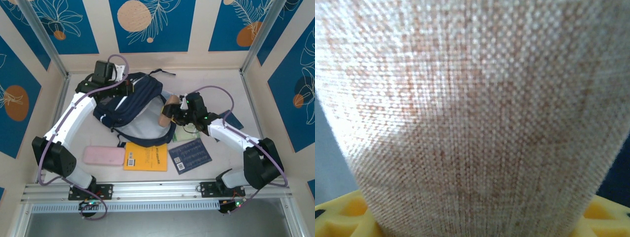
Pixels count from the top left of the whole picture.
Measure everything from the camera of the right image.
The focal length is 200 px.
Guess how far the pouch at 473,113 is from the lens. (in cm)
4.5
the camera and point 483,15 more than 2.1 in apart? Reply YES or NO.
NO
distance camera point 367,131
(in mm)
48
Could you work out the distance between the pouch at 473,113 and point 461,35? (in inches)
0.7
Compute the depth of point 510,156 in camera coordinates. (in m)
0.048
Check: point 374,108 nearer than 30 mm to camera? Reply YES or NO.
NO
